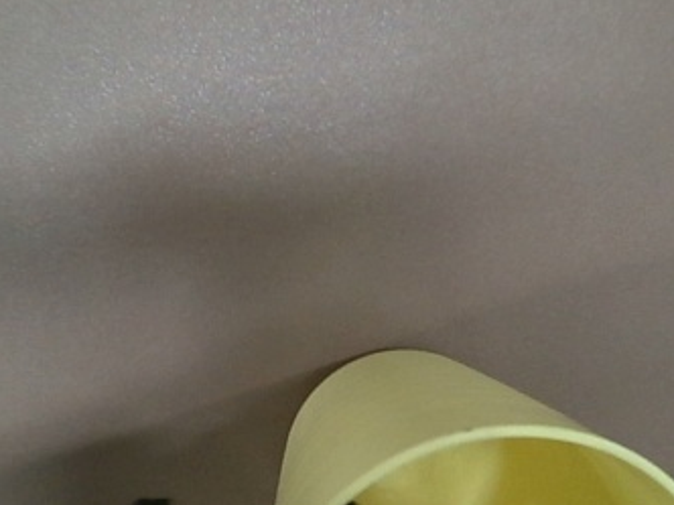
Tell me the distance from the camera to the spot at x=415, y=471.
The camera is 0.201 metres from the spot at x=415, y=471.
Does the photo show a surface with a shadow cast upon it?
Yes, there are dark shadows on the surface.
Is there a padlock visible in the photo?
No, there is no padlock.
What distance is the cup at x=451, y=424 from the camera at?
Approximately 0.125 metres.
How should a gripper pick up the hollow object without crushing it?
Grip its wall gently.
